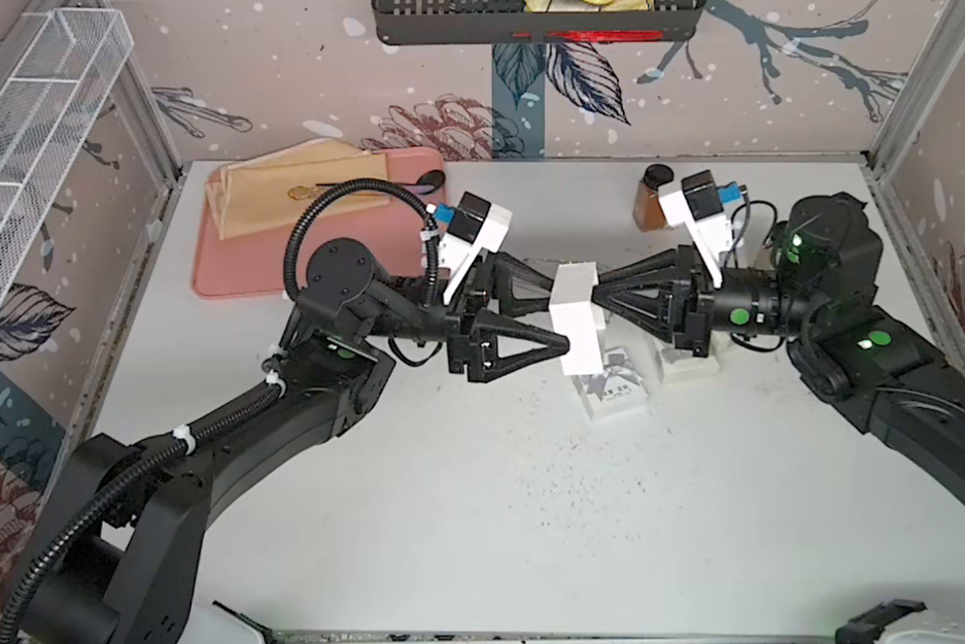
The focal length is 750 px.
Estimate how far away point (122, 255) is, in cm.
115.0
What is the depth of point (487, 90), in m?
1.172
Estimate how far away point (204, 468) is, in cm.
47.9
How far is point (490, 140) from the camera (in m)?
1.253
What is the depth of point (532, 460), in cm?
91.1
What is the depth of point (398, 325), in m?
0.662
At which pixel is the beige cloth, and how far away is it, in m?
(272, 188), 1.195 m
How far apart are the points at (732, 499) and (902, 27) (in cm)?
70.8
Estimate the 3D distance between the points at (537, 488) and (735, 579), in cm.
23.7
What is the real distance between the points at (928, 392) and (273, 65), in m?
0.939
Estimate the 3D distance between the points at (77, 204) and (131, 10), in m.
0.277
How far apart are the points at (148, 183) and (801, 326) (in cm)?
105.2
